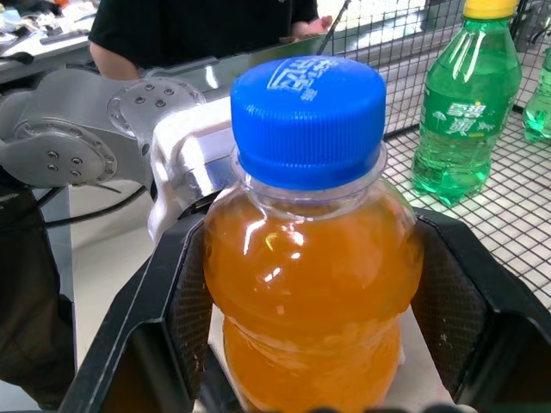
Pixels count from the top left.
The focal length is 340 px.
Q1. How wide is the blue cap at (306, 111) where the fingers would close on it? No need to be exact.
A1. Measured across, the blue cap at (306, 111) comes to 1 inch.

Q2. How far is the blue cap at (306, 111) from where the picture was taken? No need to be exact.
A2. The blue cap at (306, 111) lies at roughly 2 inches from the camera.

